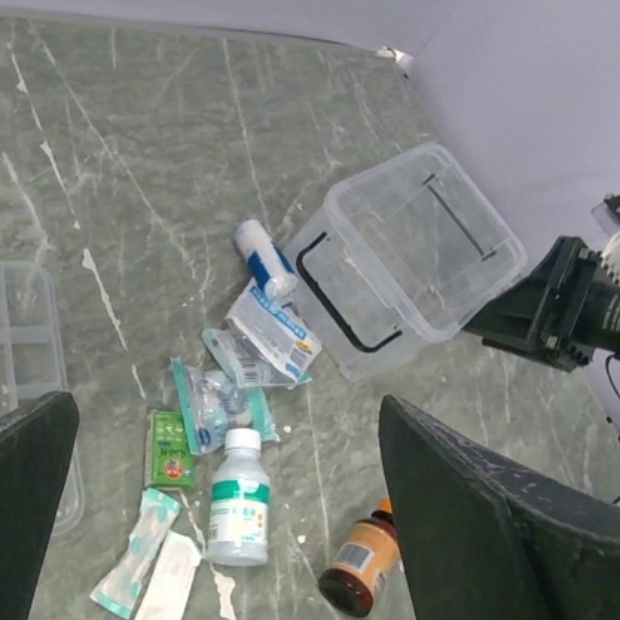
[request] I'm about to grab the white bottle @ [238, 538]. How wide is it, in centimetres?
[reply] 4.2
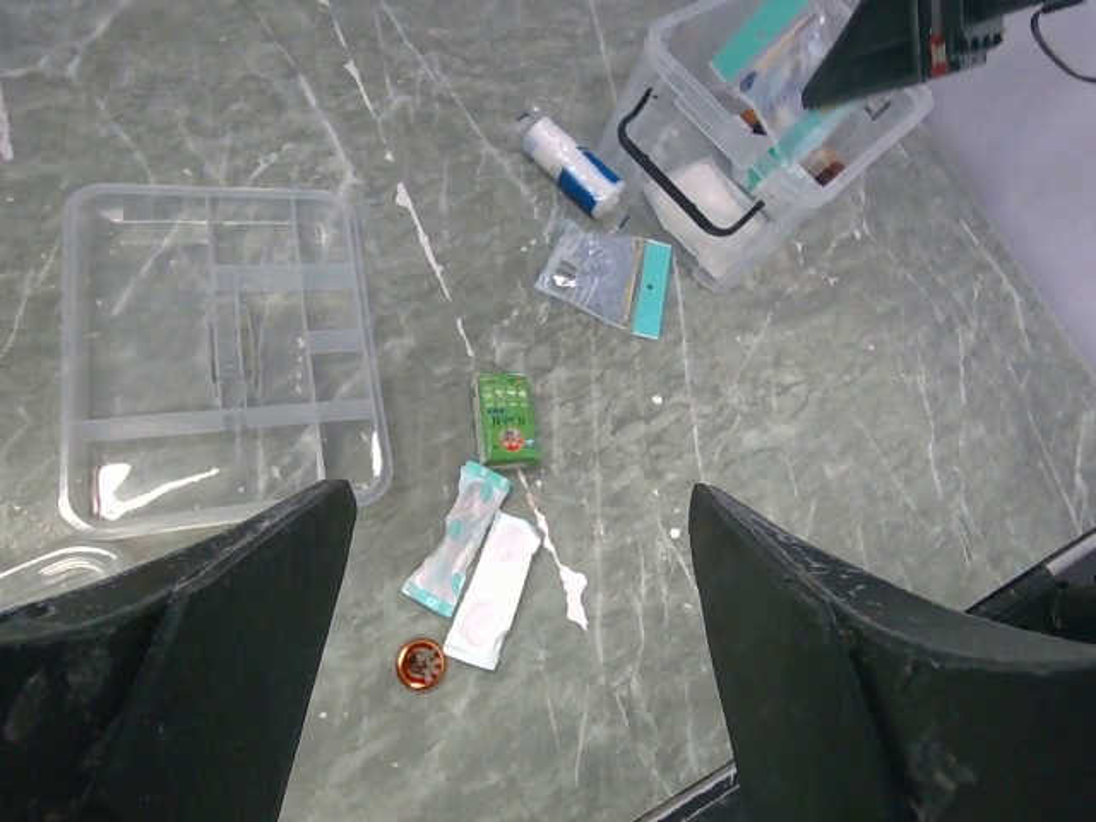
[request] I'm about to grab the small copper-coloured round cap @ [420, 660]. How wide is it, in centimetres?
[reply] 2.5
